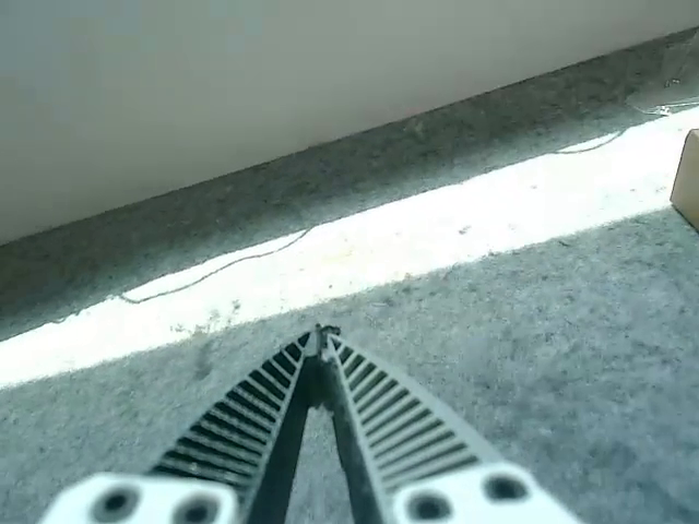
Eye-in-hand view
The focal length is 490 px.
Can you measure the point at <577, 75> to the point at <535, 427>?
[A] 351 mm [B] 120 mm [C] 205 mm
A
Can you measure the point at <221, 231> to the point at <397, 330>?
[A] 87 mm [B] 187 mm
B
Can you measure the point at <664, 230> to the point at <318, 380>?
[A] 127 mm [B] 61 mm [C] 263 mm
C
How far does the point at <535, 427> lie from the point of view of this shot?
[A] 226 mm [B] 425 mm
A
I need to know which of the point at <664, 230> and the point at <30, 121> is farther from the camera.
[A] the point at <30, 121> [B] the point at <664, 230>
A
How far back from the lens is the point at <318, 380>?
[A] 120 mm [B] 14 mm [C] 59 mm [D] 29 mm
A
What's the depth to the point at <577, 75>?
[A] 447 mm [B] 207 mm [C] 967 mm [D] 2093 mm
A
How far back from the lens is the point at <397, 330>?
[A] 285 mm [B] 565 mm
A
